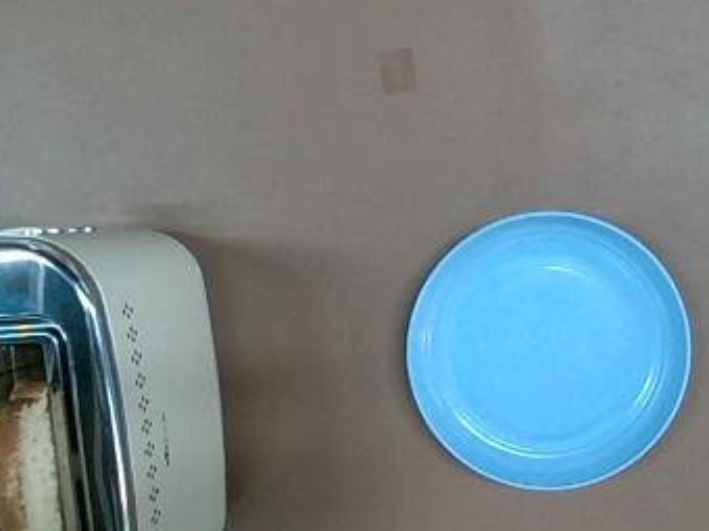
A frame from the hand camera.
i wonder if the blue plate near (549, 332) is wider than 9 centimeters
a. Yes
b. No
a.

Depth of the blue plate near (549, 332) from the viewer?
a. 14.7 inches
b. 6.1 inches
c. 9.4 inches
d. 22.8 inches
d.

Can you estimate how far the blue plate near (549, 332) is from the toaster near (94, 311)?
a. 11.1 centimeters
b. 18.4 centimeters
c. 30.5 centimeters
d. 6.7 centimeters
c.

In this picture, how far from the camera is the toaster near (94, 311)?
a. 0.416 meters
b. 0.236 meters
a.

